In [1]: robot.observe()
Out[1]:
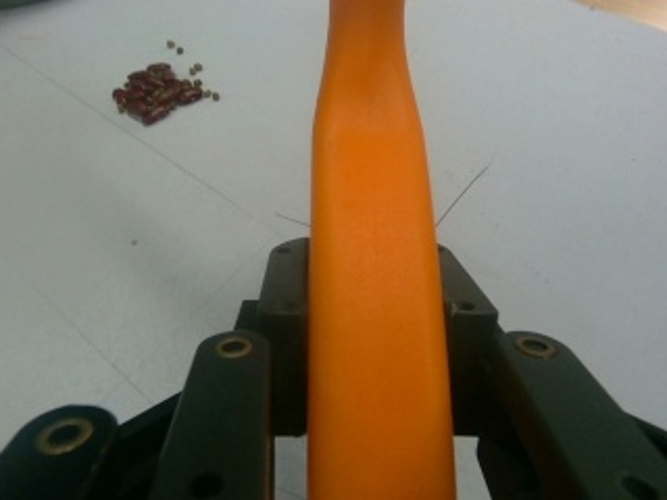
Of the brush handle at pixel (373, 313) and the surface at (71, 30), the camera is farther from the surface at (71, 30).
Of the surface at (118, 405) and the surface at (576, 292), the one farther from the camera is the surface at (576, 292).
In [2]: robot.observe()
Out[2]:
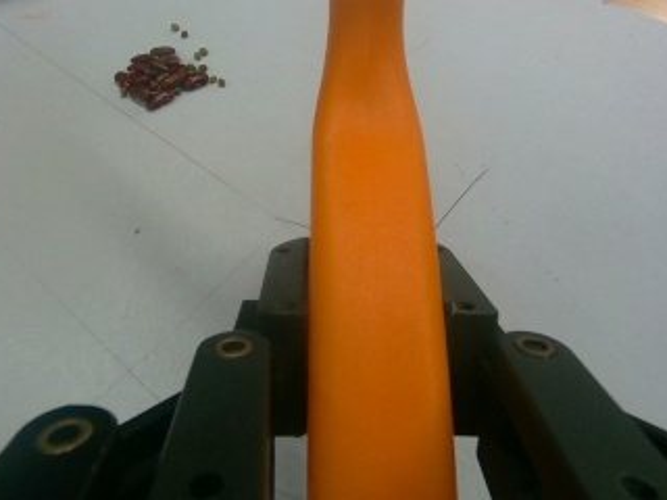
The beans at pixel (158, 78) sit 10.3 inches from the camera.
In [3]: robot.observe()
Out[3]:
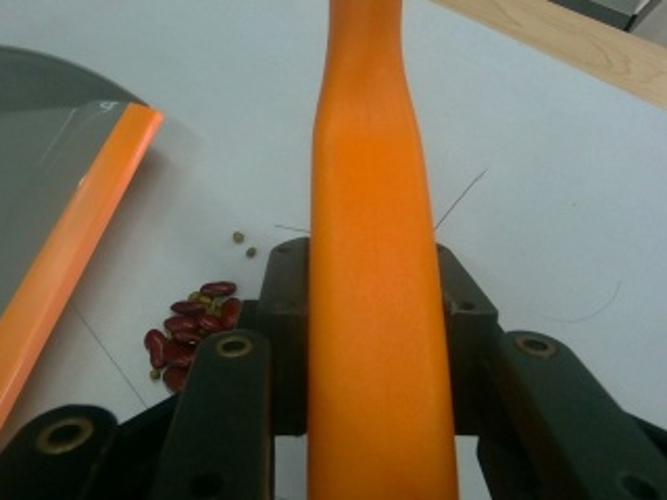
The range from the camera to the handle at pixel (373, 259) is 3.2 inches.
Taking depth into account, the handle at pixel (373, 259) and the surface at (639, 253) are 7.1 inches apart.
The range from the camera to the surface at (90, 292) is 7.4 inches.
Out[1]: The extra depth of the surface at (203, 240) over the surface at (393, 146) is 4.9 inches.
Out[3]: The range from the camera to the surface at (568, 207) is 8.7 inches.
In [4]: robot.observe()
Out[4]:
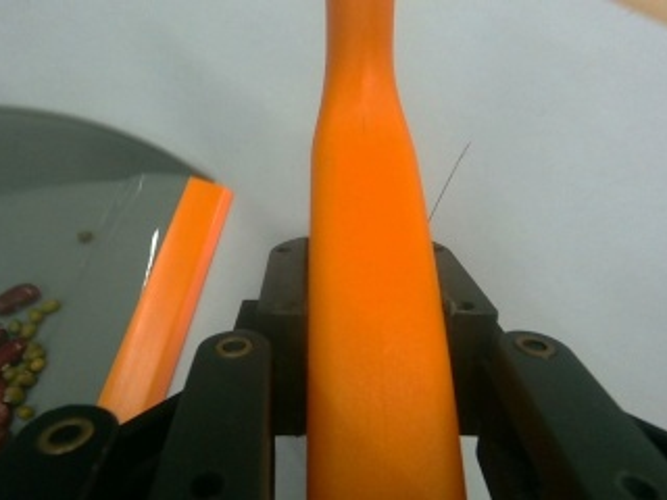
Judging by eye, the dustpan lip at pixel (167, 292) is 5.7 inches from the camera.
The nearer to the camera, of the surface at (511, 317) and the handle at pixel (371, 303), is the handle at pixel (371, 303).
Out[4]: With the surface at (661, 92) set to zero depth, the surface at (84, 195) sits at -1.3 inches.
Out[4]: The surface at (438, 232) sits 6.5 inches from the camera.
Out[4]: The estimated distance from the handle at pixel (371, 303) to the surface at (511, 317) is 3.6 inches.
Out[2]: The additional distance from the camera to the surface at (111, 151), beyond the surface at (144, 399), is 2.5 inches.
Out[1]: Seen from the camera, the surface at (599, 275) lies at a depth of 8.5 inches.
